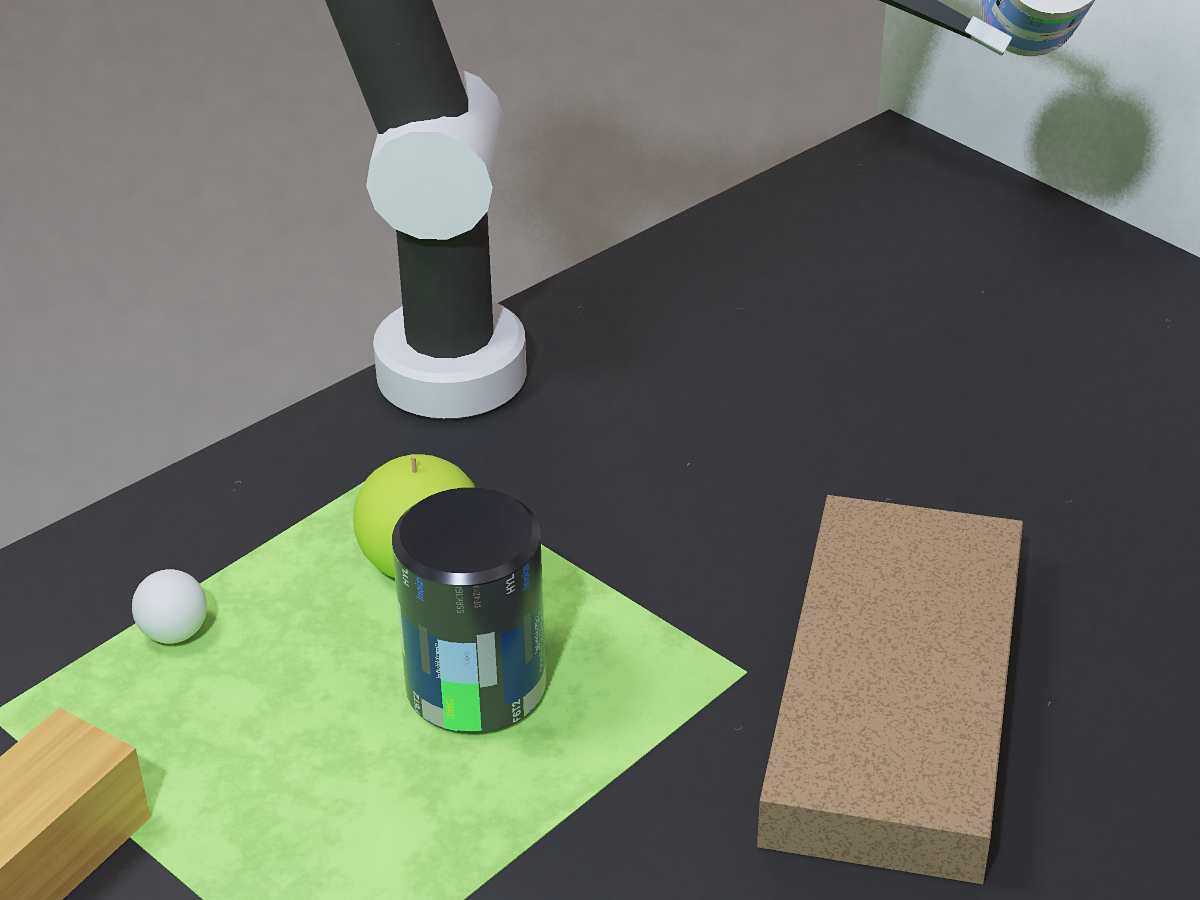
the point at x=610, y=145 vs the box located at x=896, y=691 nearer:
The box located at x=896, y=691.
the point at x=658, y=624 camera depth:
113.6 cm.
depth at the point at x=453, y=318:
125.8 cm.
